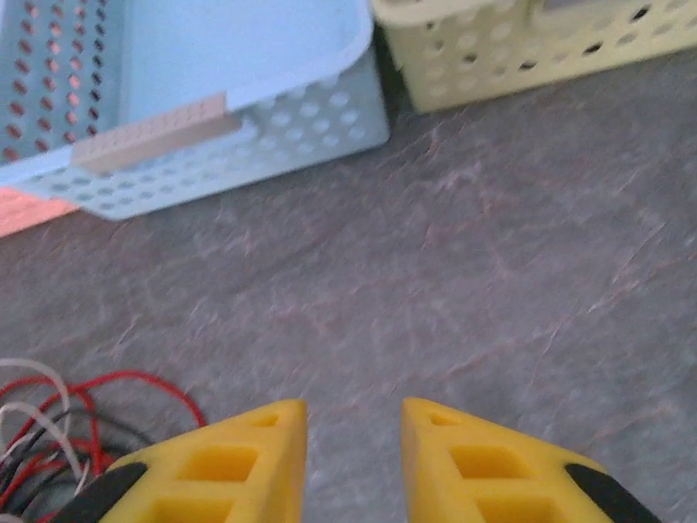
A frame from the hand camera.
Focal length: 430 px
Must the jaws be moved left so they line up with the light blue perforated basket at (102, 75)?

Yep

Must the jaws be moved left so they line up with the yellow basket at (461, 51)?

Nope

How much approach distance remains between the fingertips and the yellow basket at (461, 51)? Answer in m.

Still 0.142 m.

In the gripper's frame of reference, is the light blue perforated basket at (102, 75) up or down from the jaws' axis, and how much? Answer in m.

Move 0.058 m up.

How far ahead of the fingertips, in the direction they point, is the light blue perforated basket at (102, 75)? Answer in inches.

10.3 in or so.

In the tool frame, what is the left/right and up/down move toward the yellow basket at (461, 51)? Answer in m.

Move the gripper 0.048 m right and 0.073 m up.

